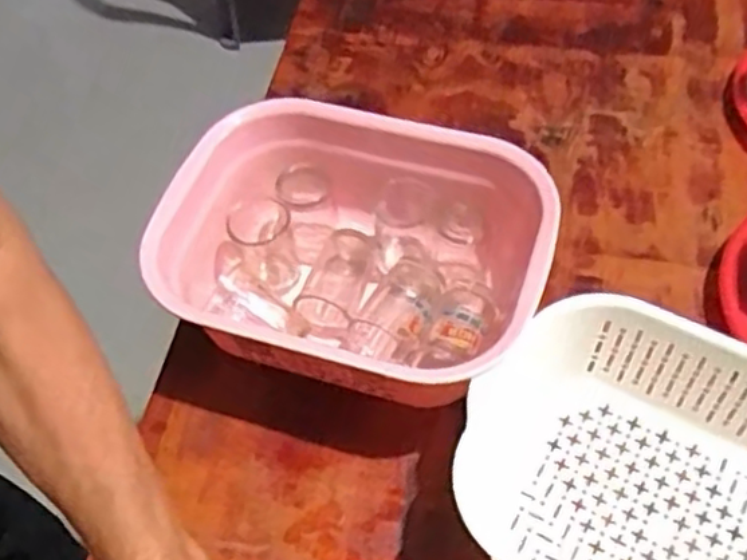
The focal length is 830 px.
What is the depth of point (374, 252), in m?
0.607
